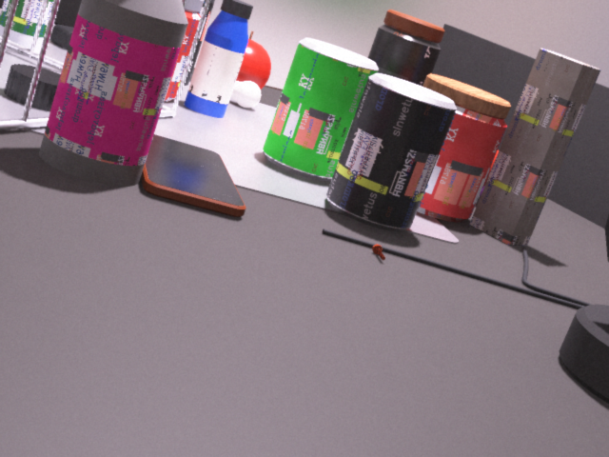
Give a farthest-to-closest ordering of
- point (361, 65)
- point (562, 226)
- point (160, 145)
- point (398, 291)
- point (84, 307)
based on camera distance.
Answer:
point (562, 226)
point (361, 65)
point (160, 145)
point (398, 291)
point (84, 307)

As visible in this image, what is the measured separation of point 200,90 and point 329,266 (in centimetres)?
38.9

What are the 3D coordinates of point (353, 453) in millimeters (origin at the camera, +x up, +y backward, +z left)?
(-94, -431, -20)

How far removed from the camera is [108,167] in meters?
0.68

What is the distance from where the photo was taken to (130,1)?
646 millimetres

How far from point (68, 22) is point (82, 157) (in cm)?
177.3

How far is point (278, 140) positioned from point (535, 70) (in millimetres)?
236

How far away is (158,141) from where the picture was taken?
0.80m

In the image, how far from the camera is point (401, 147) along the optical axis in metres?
0.79

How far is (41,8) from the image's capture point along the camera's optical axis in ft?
3.31

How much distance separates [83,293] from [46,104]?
351 millimetres

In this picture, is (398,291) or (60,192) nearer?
(60,192)

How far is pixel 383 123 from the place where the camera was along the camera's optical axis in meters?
0.79

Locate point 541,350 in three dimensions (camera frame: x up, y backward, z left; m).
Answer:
(-0.078, -0.658, -0.152)

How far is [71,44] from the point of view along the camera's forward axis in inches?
26.31

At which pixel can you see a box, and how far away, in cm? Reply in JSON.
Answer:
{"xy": [534, 148], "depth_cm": 91.0}

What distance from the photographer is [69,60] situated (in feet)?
2.19

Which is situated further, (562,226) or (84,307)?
(562,226)
